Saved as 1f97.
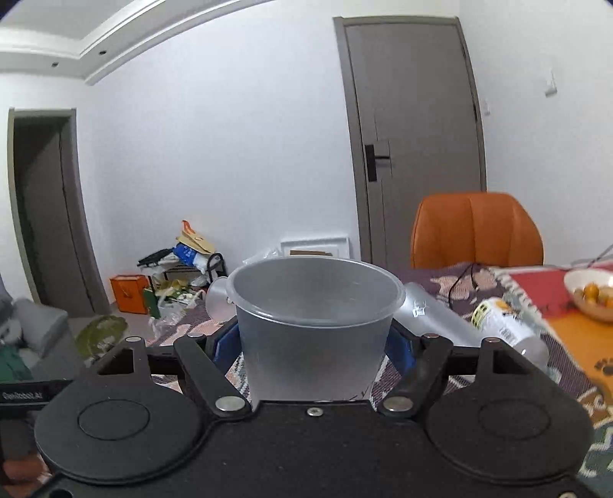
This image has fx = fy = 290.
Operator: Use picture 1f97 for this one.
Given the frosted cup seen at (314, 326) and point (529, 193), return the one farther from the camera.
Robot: point (529, 193)
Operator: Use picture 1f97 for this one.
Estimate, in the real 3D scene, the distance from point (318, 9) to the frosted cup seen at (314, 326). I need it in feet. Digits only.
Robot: 7.1
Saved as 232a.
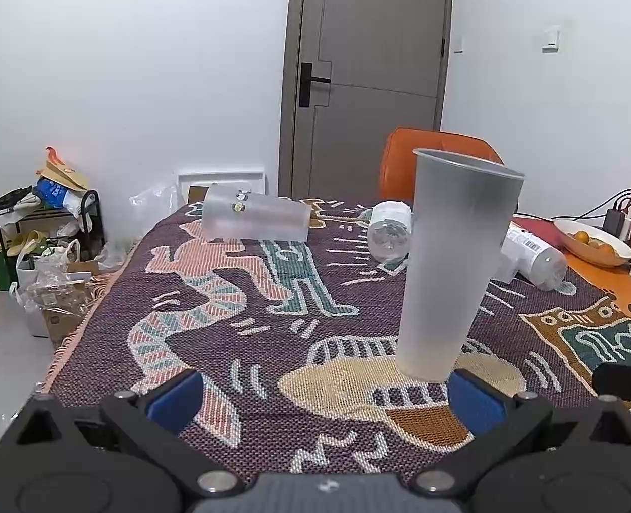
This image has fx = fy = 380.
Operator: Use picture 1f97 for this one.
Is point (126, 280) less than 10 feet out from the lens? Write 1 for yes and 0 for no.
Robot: 1
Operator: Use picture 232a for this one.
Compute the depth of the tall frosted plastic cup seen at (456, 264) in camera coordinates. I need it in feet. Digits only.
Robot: 0.8
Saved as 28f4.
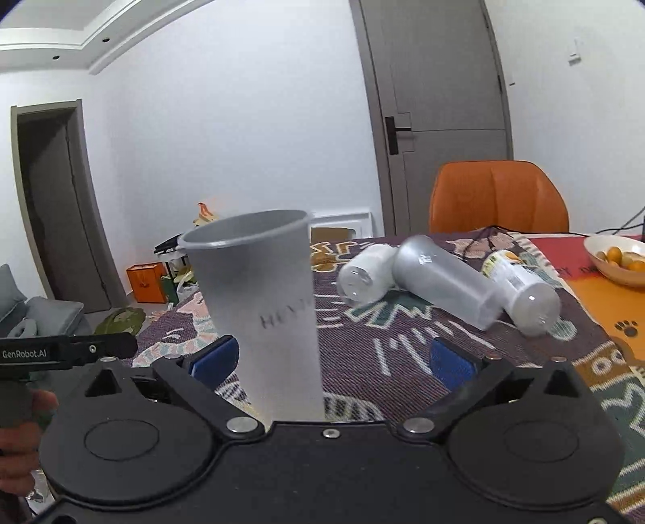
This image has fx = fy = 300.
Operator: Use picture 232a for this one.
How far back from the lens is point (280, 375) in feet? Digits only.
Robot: 1.0
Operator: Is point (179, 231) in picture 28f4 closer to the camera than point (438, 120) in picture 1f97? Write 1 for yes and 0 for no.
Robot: 0
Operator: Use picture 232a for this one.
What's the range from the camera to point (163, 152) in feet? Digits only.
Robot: 5.8
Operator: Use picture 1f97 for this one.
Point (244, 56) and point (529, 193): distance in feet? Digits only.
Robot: 6.4
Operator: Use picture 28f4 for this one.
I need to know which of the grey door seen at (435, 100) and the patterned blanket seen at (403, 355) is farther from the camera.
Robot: grey door
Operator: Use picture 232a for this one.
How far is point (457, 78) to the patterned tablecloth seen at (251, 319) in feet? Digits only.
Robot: 6.1
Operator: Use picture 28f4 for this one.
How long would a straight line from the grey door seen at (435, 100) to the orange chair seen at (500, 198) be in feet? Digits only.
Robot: 3.4
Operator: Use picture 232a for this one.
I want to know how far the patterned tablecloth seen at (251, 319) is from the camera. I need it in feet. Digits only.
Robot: 1.2
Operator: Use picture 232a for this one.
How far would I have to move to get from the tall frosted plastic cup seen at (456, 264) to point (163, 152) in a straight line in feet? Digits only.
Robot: 6.1
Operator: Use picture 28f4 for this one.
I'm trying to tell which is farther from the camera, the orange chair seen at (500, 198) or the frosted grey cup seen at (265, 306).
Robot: orange chair
